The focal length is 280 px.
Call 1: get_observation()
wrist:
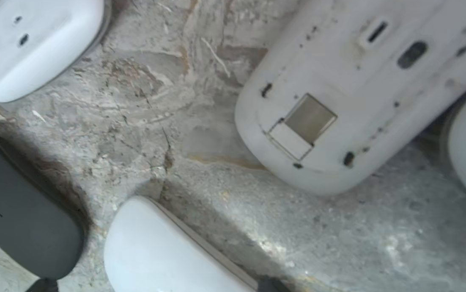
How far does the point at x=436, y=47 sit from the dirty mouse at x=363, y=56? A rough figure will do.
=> Somewhere around 2 centimeters.
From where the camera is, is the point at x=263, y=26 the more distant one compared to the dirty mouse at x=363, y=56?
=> Yep
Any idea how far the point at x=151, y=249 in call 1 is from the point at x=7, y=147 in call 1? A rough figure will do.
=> Straight line: 12 centimeters.
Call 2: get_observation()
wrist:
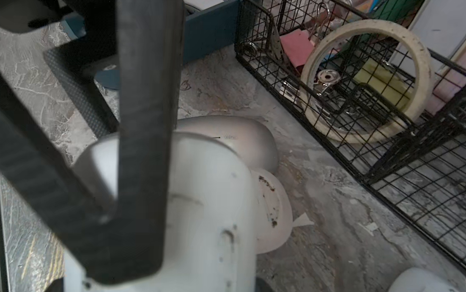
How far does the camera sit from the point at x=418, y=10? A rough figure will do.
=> Around 30 centimeters.
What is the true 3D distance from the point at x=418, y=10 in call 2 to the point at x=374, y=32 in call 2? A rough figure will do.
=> Roughly 7 centimeters.
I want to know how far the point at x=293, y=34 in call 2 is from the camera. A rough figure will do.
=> 33 centimeters, roughly.
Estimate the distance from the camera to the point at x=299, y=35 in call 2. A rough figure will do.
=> Depth: 32 centimeters.
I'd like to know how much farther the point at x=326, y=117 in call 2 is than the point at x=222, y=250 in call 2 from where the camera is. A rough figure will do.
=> The gap is 23 centimeters.
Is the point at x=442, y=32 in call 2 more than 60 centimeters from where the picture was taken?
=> Nope
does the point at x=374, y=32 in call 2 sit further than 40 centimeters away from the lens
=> Nope
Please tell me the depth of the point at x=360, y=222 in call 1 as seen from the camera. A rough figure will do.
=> The depth is 14 centimeters.
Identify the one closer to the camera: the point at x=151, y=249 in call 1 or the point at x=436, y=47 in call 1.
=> The point at x=436, y=47 in call 1 sits closer.
